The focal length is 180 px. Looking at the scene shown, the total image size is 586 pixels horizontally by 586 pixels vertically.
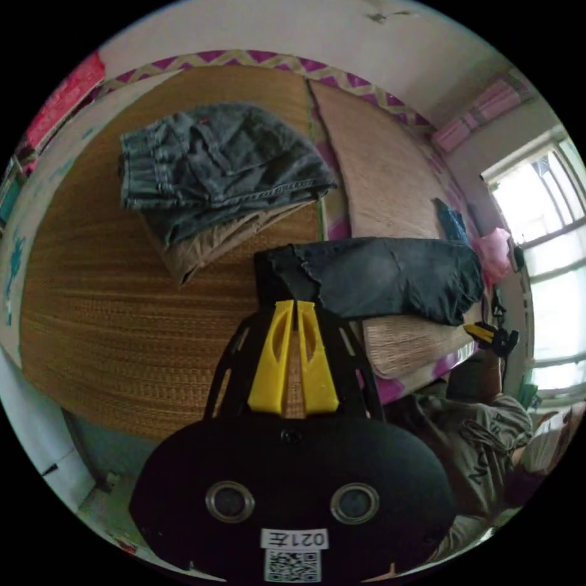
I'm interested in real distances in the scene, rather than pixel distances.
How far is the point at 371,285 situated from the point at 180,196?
52.2 centimetres

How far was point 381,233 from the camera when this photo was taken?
1.955 ft

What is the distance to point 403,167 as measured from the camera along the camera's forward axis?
2.721 feet

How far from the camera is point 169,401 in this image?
30.3cm

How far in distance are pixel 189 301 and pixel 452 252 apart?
1.132 metres

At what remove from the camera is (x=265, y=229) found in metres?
0.446

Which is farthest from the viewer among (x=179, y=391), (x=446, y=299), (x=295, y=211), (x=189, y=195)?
(x=446, y=299)

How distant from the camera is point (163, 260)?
0.331m

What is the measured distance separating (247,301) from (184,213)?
0.753 feet

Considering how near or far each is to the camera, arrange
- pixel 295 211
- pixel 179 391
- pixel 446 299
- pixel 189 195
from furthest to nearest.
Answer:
pixel 446 299 > pixel 295 211 > pixel 179 391 > pixel 189 195

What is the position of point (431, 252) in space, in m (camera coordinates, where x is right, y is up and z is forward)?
(0.618, 0.188, 0.638)

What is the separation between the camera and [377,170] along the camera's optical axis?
2.326ft

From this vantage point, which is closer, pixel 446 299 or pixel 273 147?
pixel 273 147

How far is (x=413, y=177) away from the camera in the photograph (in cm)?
83.9

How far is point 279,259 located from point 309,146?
31.8 centimetres

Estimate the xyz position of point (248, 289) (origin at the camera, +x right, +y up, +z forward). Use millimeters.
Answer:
(-103, 8, 408)

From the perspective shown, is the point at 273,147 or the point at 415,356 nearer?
the point at 273,147

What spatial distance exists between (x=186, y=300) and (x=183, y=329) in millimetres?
65

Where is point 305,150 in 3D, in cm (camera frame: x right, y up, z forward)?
(2.8, 36.4, 36.8)

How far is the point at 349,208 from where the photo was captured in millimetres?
568

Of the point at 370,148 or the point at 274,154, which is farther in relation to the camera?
the point at 370,148

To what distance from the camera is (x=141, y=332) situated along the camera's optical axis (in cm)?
31.6

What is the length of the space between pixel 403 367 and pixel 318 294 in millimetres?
421
